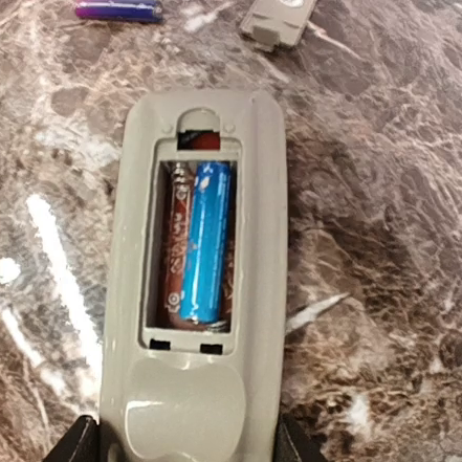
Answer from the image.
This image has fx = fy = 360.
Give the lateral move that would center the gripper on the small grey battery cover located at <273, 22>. right: 3.7 cm
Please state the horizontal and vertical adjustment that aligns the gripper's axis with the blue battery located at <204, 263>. right: 0.5 cm, up: 4.6 cm
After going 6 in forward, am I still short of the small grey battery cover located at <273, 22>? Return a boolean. false
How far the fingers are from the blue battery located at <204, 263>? 4.9 cm
